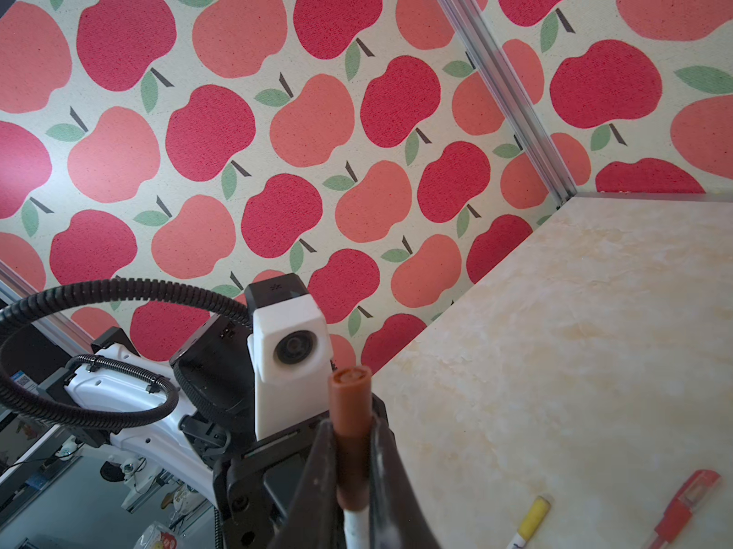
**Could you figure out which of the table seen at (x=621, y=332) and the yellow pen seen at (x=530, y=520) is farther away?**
The table

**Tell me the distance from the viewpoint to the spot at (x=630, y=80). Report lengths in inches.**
19.1 inches

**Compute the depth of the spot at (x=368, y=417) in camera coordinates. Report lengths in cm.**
8.8 centimetres

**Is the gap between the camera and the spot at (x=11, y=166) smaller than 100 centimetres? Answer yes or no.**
Yes

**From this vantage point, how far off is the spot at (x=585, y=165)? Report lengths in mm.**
661 millimetres

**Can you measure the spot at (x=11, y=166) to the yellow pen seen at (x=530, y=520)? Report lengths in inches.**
37.5 inches

